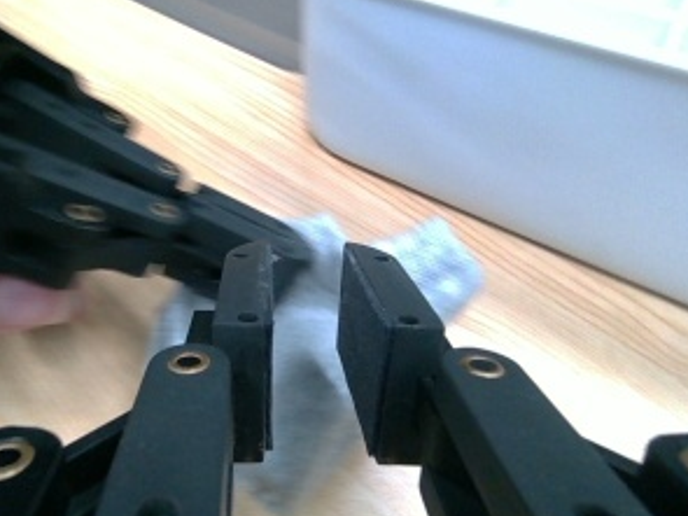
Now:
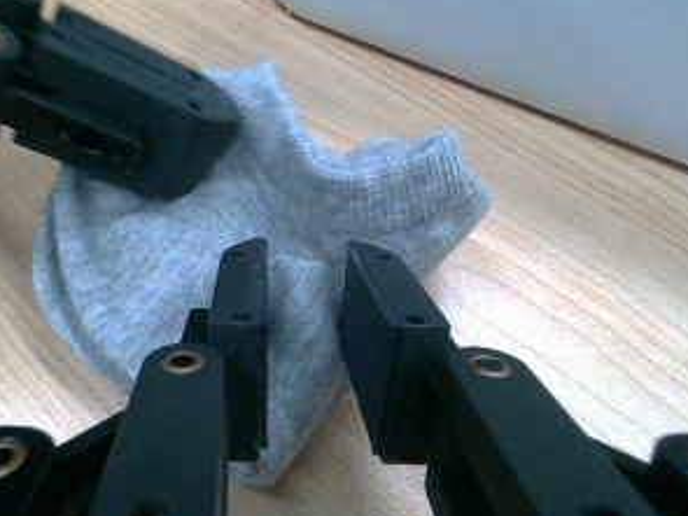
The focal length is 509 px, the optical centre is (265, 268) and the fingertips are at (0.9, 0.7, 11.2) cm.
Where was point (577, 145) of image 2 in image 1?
[564, 270]
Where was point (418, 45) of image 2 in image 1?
[431, 178]
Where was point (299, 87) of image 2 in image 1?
[348, 221]
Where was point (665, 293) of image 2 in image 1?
[639, 397]
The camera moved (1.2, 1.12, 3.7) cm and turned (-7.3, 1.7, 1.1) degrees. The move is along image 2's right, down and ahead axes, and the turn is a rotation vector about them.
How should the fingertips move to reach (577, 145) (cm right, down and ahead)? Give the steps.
Same point in image 1: (564, 270)
Lens distortion: small
With the camera's turn undone = (564, 270) rotated by (7.3, -1.7, -1.1) degrees = (546, 200)
Disparity in y = 200 - 145 = 55 px
Pixels from centre = 200 - 268 = -68 px
Depth = (focal length · move down - pixels from centre · move ahead) / disparity = (509 · 1.12 - (-68) · 3.7) / 55 = (570.08 - (-251.6)) / 55 = 821.68 / 55 = 14.9 cm
Right of the camera = (x - centre x) · depth / focal length = (577 - 265) · 14.9 / 509 = 9.1 cm
Down from the camera = (y - centre y) · depth / focal length = (145 - 268) · 14.9 / 509 = -3.6 cm
Offset = (right, down, depth) - fingertips = (9.1, -3.6, 14.9) - (0.9, 0.7, 11.2) = (8.2, -4.3, 3.7) cm
Would closing now pinch that exact spot? no
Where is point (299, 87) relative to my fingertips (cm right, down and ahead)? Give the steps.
Same point in image 1: (348, 221)
Lens distortion: small
With the camera's turn undone = (348, 221) rotated by (7.3, -1.7, -1.1) degrees = (333, 153)
Disparity in y = 153 - 87 = 66 px
Pixels from centre = 153 - 268 = -115 px
Depth = (focal length · move down - pixels from centre · move ahead) / disparity = (509 · 1.12 - (-115) · 3.7) / 66 = (570.08 - (-425.5)) / 66 = 995.58 / 66 = 15.1 cm
Right of the camera = (x - centre x) · depth / focal length = (299 - 265) · 15.1 / 509 = 1.0 cm
Down from the camera = (y - centre y) · depth / focal length = (87 - 268) · 15.1 / 509 = -5.4 cm
Offset = (right, down, depth) - fingertips = (1.0, -5.4, 15.1) - (0.9, 0.7, 11.2) = (0.1, -6.1, 3.9) cm
Would closing now pinch that exact spot? no
